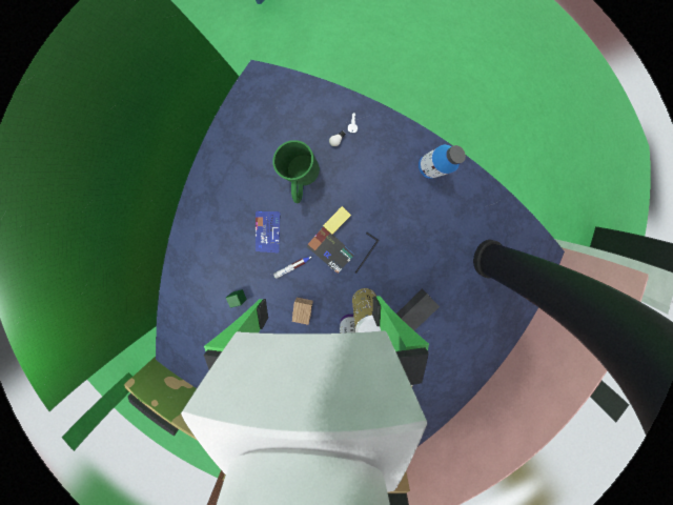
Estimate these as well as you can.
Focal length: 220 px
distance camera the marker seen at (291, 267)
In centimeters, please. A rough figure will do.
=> 45
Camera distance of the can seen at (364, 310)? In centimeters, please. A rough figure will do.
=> 37
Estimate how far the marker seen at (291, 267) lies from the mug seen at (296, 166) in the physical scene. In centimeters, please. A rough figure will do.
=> 21
